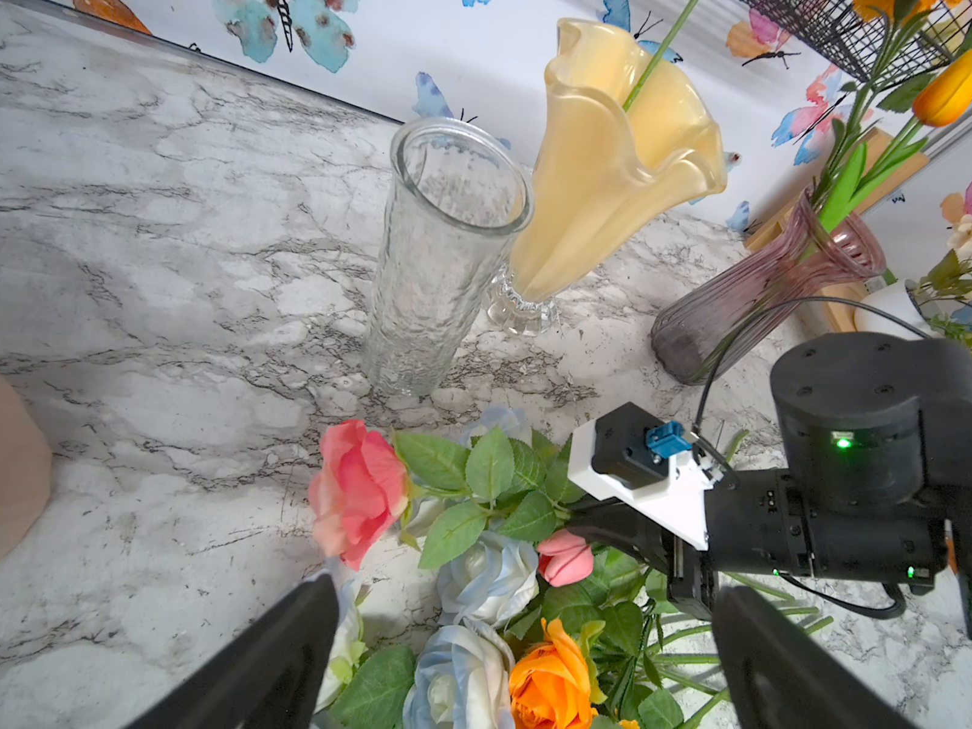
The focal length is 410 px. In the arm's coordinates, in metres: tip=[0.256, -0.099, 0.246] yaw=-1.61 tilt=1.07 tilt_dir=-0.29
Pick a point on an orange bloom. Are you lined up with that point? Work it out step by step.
Orange bloom: pixel (548, 679)
Where the gripper would land if lowered vertically: (381, 627)
Error right in the image ≈ 0.083 m
Error up in the image ≈ -0.025 m
Image right, in the arm's axes = (cos(yaw), sin(yaw)) = (cos(-1.61), sin(-1.61)) = (-0.039, -0.999)
Image up, in the arm's axes = (-sin(yaw), cos(yaw)) = (0.999, -0.039)
Move = error right · image right + error up · image up = 0.083 · (-0.039, -0.999) + (-0.025) · (0.999, -0.039) = (-0.028, -0.082) m
Target = tip + move = (0.256, -0.099) + (-0.028, -0.082) = (0.228, -0.181) m
Length of the move = √((-0.028)² + (-0.082)²) = 0.087 m
Lined up (within 0.02 m)? 0.087 ≥ 0.02, so no
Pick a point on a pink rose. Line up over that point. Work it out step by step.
Pink rose: pixel (568, 560)
Where the gripper would land if lowered vertically: (381, 627)
Error right in the image ≈ 0.107 m
Error up in the image ≈ 0.036 m
Image right, in the arm's axes = (cos(yaw), sin(yaw)) = (cos(-1.61), sin(-1.61)) = (-0.039, -0.999)
Image up, in the arm's axes = (-sin(yaw), cos(yaw)) = (0.999, -0.039)
Move = error right · image right + error up · image up = 0.107 · (-0.039, -0.999) + 0.036 · (0.999, -0.039) = (0.032, -0.108) m
Target = tip + move = (0.256, -0.099) + (0.032, -0.108) = (0.288, -0.207) m
Length of the move = √(0.032² + (-0.108)²) = 0.113 m
Lined up before moving (within 0.02 m)? 0.113 ≥ 0.02, so no
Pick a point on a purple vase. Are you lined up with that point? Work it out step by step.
Purple vase: pixel (811, 259)
Where the gripper would land if lowered vertically: (381, 627)
Error right in the image ≈ 0.281 m
Error up in the image ≈ 0.247 m
Image right, in the arm's axes = (cos(yaw), sin(yaw)) = (cos(-1.61), sin(-1.61)) = (-0.039, -0.999)
Image up, in the arm's axes = (-sin(yaw), cos(yaw)) = (0.999, -0.039)
Move = error right · image right + error up · image up = 0.281 · (-0.039, -0.999) + 0.247 · (0.999, -0.039) = (0.236, -0.290) m
Target = tip + move = (0.256, -0.099) + (0.236, -0.290) = (0.492, -0.389) m
Length of the move = √(0.236² + (-0.290)²) = 0.374 m
Lined up (within 0.02 m)? 0.374 ≥ 0.02, so no
